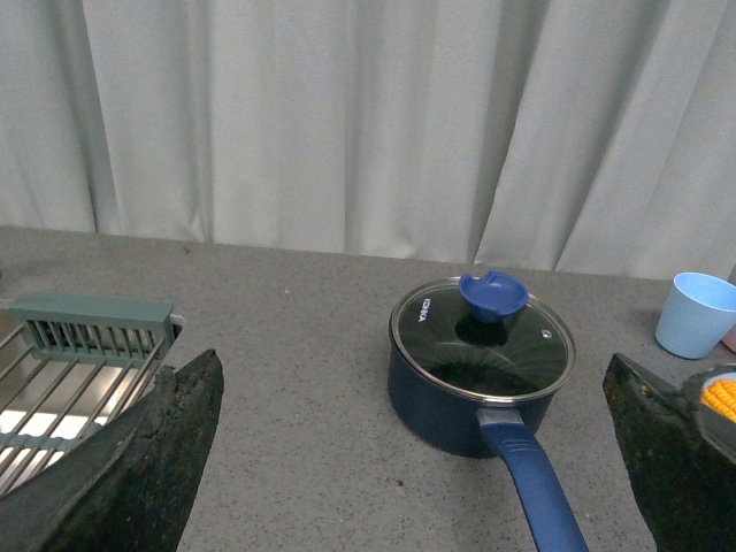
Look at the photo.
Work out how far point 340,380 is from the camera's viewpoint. 48.8 cm
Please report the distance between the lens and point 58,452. 47.0 cm
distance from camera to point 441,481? 39.5 cm
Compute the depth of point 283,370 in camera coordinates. 49.5 cm
